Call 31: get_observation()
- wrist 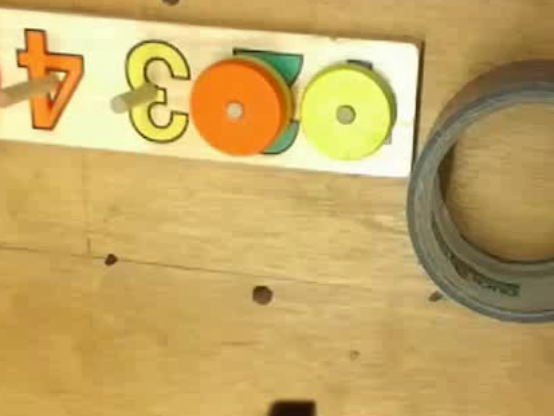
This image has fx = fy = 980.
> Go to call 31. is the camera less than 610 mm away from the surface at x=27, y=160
yep
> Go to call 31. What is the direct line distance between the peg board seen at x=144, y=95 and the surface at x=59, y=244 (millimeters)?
86 mm
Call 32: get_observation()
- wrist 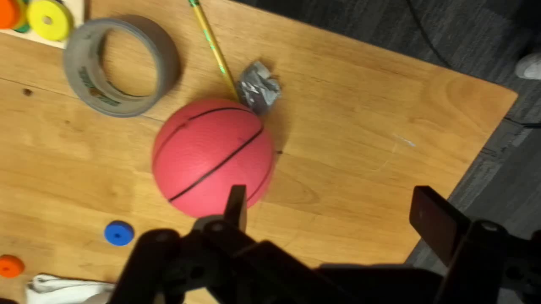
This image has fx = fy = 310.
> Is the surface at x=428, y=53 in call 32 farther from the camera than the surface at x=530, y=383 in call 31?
yep
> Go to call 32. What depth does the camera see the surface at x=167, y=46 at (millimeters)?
300 mm
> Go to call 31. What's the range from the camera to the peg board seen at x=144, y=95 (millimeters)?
417 mm
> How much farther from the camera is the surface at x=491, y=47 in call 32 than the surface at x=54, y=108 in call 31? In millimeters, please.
757 mm
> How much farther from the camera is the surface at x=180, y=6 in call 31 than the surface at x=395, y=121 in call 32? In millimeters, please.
56 mm
